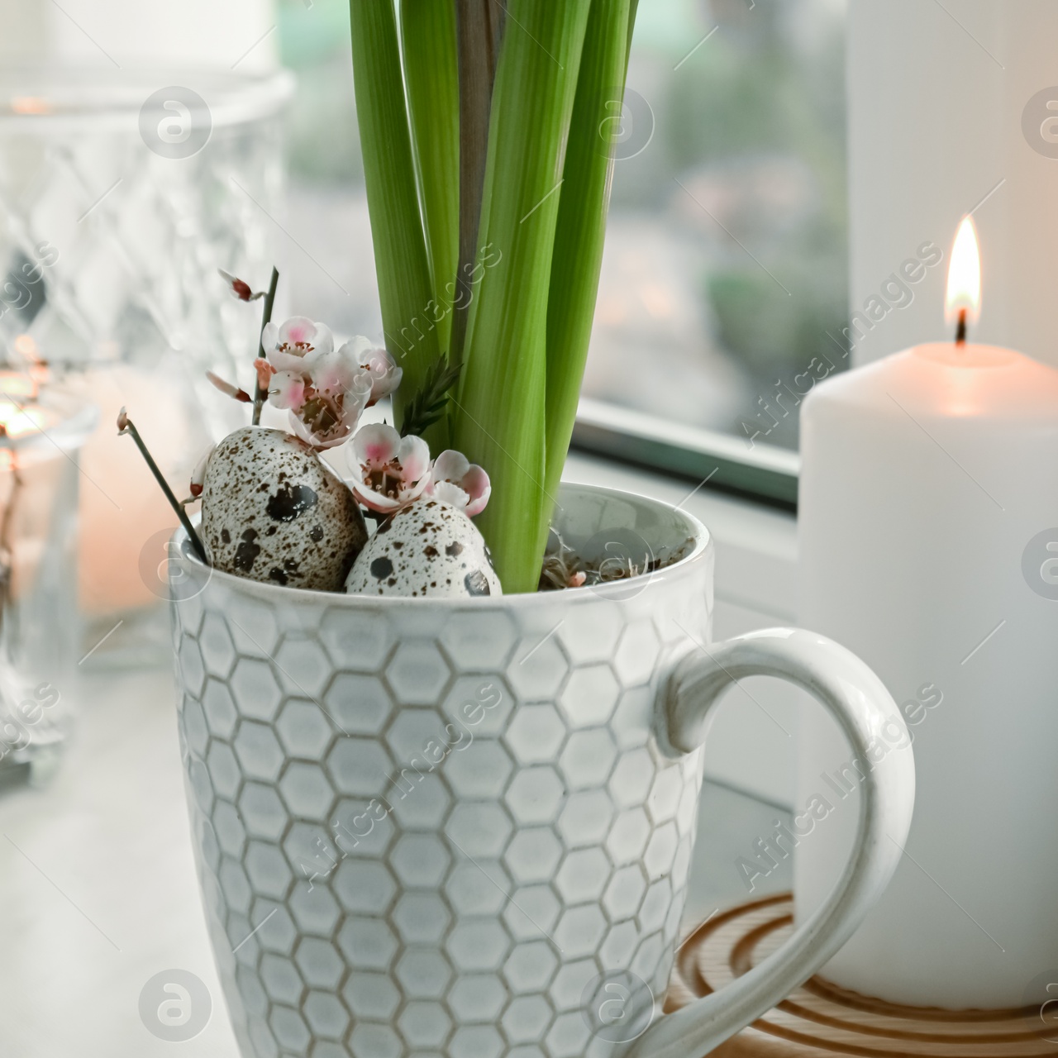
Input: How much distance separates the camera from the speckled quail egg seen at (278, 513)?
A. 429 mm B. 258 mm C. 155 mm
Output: A. 429 mm
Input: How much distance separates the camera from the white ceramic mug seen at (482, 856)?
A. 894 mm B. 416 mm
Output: B. 416 mm
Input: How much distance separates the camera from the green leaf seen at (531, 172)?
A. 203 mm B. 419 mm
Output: B. 419 mm
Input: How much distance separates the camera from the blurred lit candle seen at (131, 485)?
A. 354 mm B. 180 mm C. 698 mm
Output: C. 698 mm
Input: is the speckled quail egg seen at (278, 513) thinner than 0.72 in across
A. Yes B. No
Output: B. No
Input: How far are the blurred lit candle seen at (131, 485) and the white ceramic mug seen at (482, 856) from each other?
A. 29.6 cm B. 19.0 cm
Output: A. 29.6 cm
